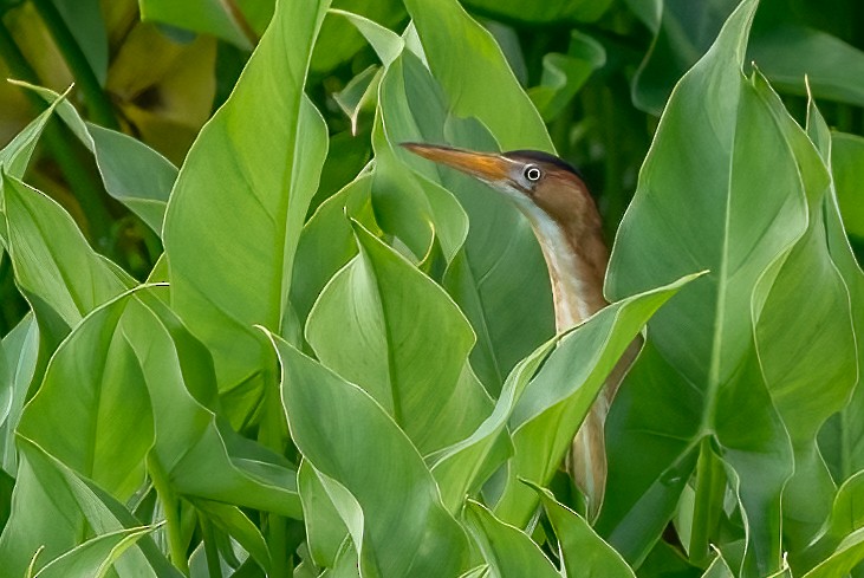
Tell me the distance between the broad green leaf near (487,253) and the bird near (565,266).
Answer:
6in
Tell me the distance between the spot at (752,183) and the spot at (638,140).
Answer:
18in
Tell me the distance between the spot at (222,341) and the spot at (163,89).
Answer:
21in
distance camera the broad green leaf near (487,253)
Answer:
37in
